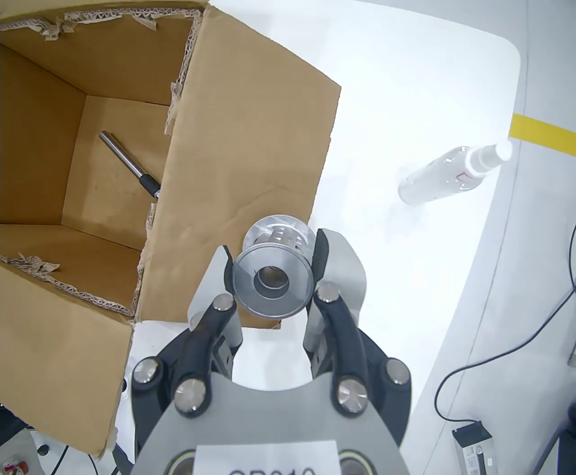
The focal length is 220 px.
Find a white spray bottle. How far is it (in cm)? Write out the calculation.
Position in the image: (450, 176)
Opposite edges: (446, 152), (466, 191)
Size in the image = sqrt((466 - 446)**2 + (191 - 152)**2) = 44 px
Physical size ~ 3.7 cm
Depth = focal length * physical size / size in the image = 220 * 3.7 / 44 = 18.5 cm
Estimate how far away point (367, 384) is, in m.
0.064
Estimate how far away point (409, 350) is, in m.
0.281
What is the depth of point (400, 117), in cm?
27.4
